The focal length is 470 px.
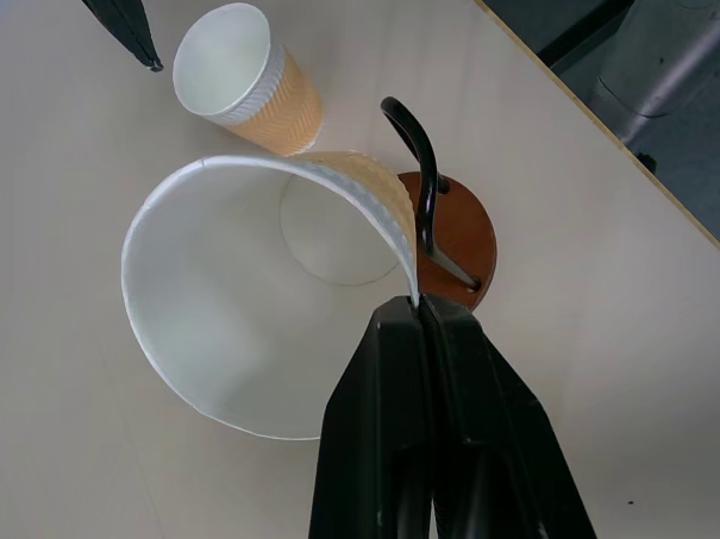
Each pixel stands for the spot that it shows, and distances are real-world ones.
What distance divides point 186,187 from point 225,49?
8.88 inches

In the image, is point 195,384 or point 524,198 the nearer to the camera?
point 195,384

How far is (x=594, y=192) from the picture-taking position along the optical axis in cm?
26.6

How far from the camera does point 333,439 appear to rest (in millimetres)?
63

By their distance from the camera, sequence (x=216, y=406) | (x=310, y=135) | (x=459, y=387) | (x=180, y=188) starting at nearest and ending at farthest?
(x=459, y=387)
(x=180, y=188)
(x=216, y=406)
(x=310, y=135)

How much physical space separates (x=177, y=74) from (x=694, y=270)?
308 millimetres

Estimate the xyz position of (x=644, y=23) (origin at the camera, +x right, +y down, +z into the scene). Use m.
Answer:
(0.238, -0.207, 0.387)

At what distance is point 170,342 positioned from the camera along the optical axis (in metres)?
0.112

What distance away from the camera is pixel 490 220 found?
284mm

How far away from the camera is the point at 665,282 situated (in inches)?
9.67

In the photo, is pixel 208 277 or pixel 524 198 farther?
pixel 524 198

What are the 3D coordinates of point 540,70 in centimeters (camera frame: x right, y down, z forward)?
(11.2, -12.4, 28.9)

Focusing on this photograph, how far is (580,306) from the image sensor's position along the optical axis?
260mm

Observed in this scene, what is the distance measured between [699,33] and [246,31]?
0.333m

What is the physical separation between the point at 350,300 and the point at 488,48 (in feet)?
0.731

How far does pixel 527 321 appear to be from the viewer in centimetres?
26.8

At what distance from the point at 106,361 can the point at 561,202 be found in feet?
1.202

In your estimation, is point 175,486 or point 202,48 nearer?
point 202,48

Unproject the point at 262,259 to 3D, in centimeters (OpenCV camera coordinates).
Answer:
(-3.2, -0.3, 15.4)

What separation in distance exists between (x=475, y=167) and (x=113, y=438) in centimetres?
34.7

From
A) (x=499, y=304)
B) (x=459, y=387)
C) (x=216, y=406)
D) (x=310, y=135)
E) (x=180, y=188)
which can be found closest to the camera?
(x=459, y=387)

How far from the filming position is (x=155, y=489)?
0.352 metres

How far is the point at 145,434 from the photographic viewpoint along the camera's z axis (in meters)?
0.362
